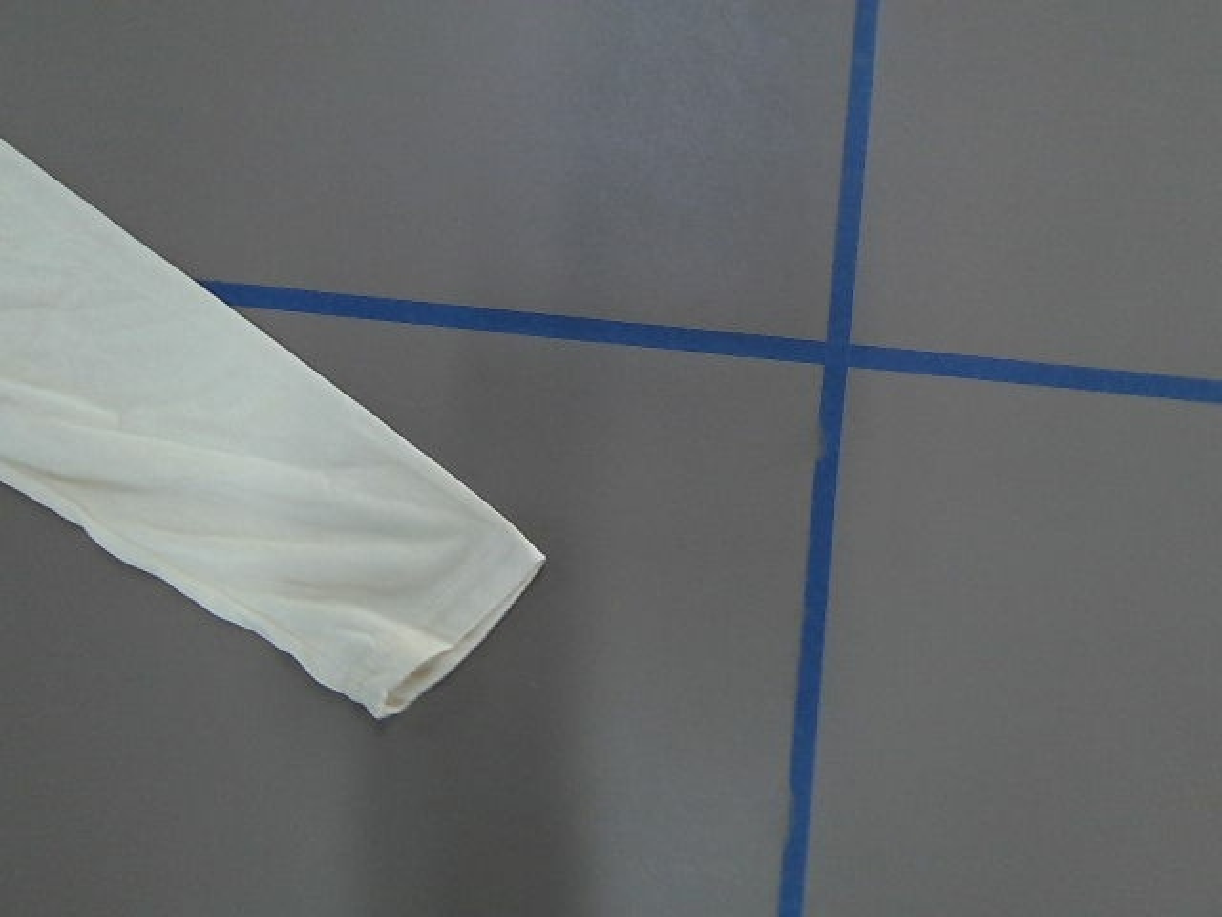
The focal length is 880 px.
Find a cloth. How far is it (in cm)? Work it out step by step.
Location: (163, 425)
Edges: (121, 559), (277, 344)
Size in pixels = √((277 − 121)² + (559 − 344)²) = 266 px
True size ≈ 11.3 cm
Depth = focal length × true size ÷ size in pixels = 880 × 11.3 ÷ 266 = 37.4 cm
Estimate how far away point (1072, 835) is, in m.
0.362
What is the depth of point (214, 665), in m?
0.374
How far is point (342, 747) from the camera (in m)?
0.370
